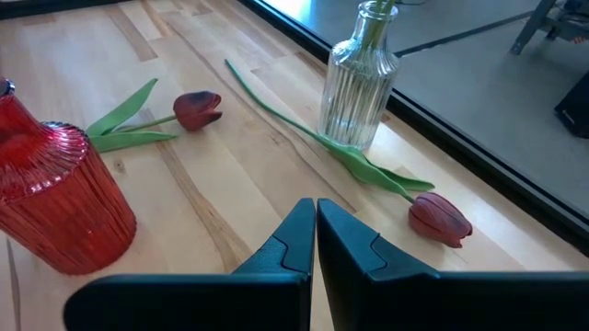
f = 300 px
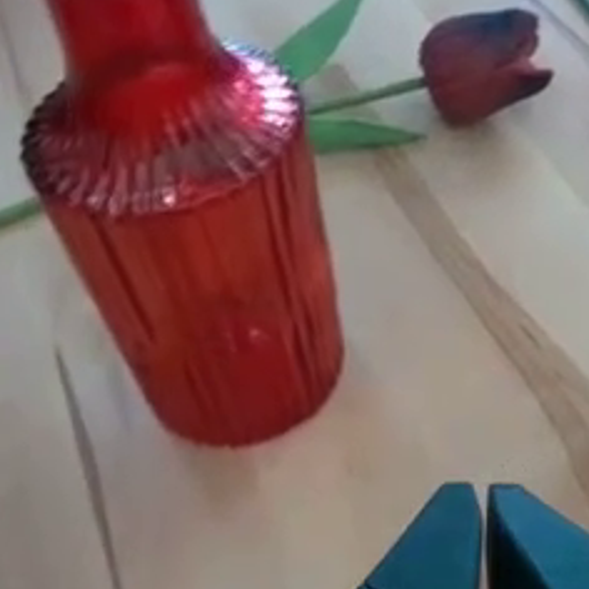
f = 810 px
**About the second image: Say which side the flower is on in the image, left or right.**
right

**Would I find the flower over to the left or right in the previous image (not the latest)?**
left

